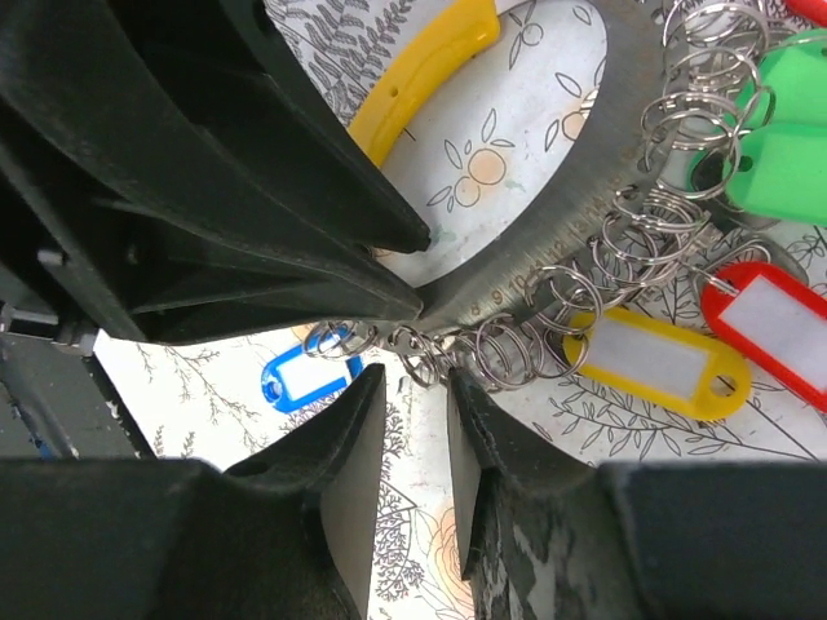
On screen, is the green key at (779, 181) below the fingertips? No.
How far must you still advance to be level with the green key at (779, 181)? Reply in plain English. Along where the gripper points, the separation between its tips and the green key at (779, 181) is 1.9 centimeters.
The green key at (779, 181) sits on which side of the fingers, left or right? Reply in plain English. To bring the tool in line with the green key at (779, 181), nudge it right.
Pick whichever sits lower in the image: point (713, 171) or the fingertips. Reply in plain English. The fingertips are lower in the image.
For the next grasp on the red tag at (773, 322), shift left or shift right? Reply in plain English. To grasp the red tag at (773, 322), the jaws have to slide right.
